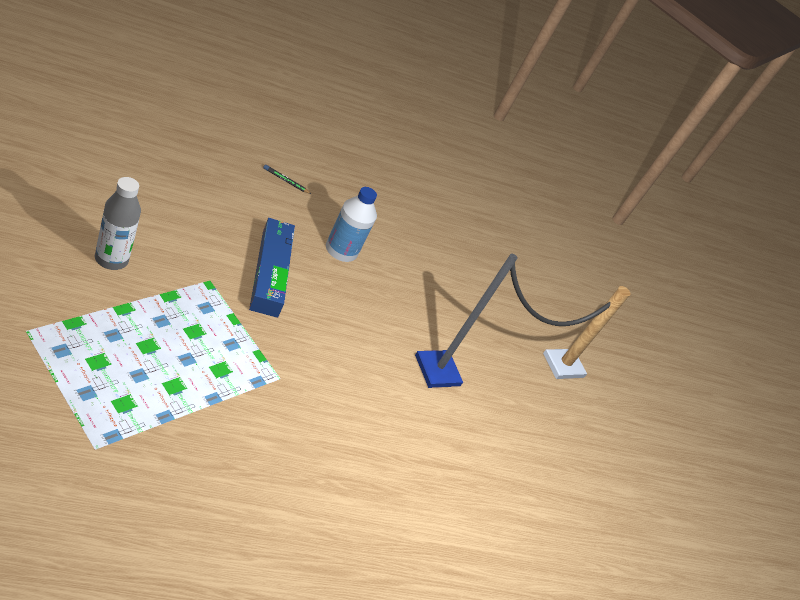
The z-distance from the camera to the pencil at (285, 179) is 1.6m.
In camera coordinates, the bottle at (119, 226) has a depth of 1.3m.
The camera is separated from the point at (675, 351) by 1.8m.
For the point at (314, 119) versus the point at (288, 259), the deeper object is the point at (314, 119).
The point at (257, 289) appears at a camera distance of 1.4m.
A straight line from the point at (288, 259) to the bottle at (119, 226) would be 0.3m long.
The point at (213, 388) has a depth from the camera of 1.3m.
